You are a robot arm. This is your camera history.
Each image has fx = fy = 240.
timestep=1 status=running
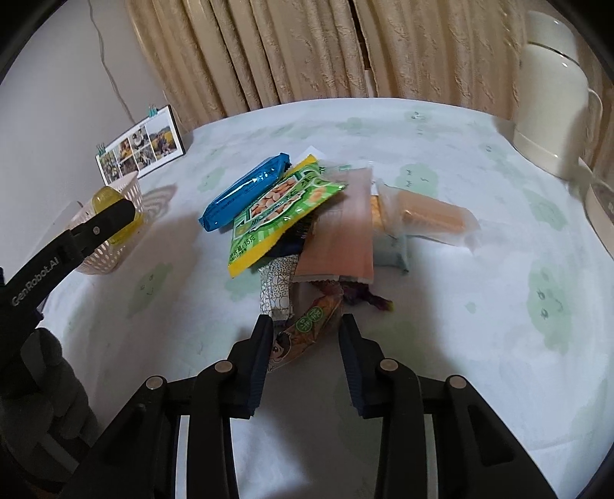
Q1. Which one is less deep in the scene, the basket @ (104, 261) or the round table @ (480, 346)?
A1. The round table.

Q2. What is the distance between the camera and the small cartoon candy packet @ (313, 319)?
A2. Approximately 0.116 m.

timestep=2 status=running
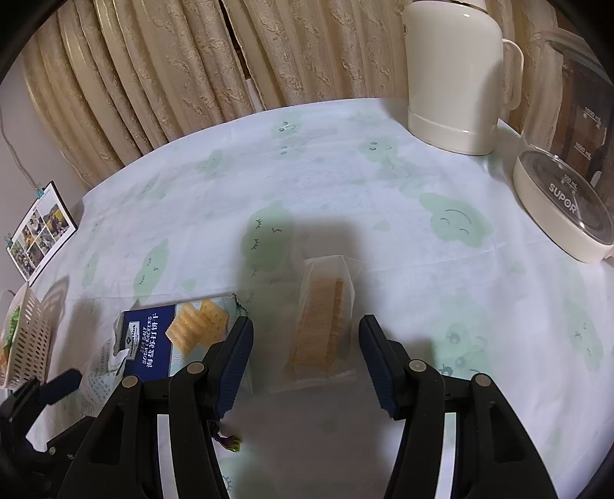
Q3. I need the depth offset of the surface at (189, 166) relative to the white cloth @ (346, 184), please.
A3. Approximately 0.108 m.

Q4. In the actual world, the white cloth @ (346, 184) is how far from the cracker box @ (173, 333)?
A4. Approximately 0.181 m.

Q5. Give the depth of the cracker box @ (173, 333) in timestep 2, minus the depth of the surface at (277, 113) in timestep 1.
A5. -0.290 m.

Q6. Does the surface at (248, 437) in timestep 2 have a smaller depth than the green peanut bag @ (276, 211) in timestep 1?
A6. Yes.

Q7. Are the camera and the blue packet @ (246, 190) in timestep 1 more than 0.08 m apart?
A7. Yes.

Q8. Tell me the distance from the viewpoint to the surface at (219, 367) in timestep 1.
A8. Approximately 0.072 m.

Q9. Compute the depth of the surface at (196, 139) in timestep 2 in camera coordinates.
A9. Approximately 0.323 m.

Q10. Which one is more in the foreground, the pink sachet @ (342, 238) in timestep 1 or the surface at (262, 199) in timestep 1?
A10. The pink sachet @ (342, 238) in timestep 1.

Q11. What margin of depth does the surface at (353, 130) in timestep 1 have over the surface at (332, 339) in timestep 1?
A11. Approximately 0.187 m.

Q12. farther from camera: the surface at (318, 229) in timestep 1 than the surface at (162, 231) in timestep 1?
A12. No.

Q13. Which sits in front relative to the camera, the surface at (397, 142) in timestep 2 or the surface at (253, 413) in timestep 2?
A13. The surface at (253, 413) in timestep 2.

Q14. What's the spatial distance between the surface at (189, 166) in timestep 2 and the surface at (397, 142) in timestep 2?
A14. Approximately 0.294 m.

